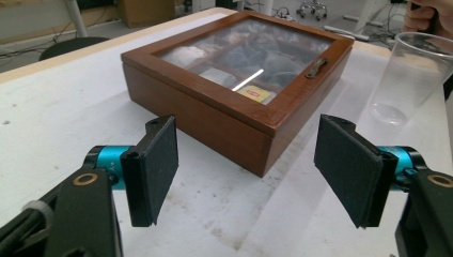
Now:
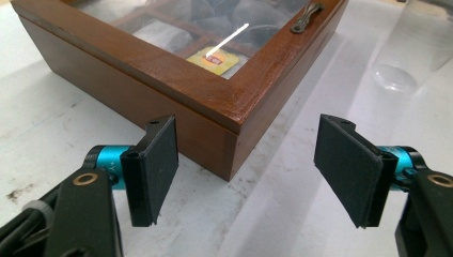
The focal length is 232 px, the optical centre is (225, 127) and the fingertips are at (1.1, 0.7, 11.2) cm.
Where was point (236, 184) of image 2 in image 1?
[267, 180]
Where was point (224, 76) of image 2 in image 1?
[263, 103]
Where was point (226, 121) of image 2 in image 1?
[266, 129]
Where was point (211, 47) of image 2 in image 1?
[250, 85]
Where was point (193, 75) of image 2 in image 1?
[243, 101]
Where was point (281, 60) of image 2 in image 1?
[299, 95]
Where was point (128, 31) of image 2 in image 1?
[196, 73]
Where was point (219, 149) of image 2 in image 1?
[258, 150]
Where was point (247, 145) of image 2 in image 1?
[276, 150]
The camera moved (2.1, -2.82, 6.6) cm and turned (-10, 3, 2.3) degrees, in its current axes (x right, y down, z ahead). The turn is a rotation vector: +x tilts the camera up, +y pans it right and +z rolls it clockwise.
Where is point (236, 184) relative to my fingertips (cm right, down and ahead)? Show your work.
Same point in image 1: (267, 180)
Lens distortion: small
Corrected for the turn = (267, 180) rotated by (10, -3, -2.3) degrees = (255, 137)
Shift in y = 137 − 184 = -47 px
Pixels from centre = 137 − 127 = 10 px
Depth = (focal length × move down − pixels from centre × move ahead) ÷ shift = (232 × (-2.82) − 10 × 6.6) ÷ (-47) = (-654.24 − 66) ÷ (-47) = -720.24 ÷ (-47) = 15.3 cm
Right of the camera = (x − centre x) × depth ÷ focal length = (236 − 225) × 15.3 ÷ 232 = 0.7 cm
Down from the camera = (y − centre y) × depth ÷ focal length = (184 − 127) × 15.3 ÷ 232 = 3.8 cm
From the fingertips = (right, down, depth) − fingertips = (0.7, 3.8, 15.3) − (1.1, 0.7, 11.2) = (-0.4, 3.1, 4.1) cm
If I closed now, would that point be between the fingertips? no
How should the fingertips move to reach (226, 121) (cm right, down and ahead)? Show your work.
Same point in image 1: (266, 129)
Lens distortion: small
Corrected for the turn = (266, 129) rotated by (10, -3, -2.3) degrees = (253, 87)
Shift in y = 87 − 121 = -34 px
Pixels from centre = 87 − 127 = -40 px
Depth = (focal length × move down − pixels from centre × move ahead) ÷ shift = (232 × (-2.82) − (-40) × 6.6) ÷ (-34) = (-654.24 − (-264)) ÷ (-34) = -390.24 ÷ (-34) = 11.5 cm
Right of the camera = (x − centre x) × depth ÷ focal length = (226 − 225) × 11.5 ÷ 232 = 0.0 cm
Down from the camera = (y − centre y) × depth ÷ focal length = (121 − 127) × 11.5 ÷ 232 = -0.3 cm
From the fingertips = (right, down, depth) − fingertips = (0.0, -0.3, 11.5) − (1.1, 0.7, 11.2) = (-1.1, -1.0, 0.3) cm
If I closed now, would that point be between the fingertips? maybe
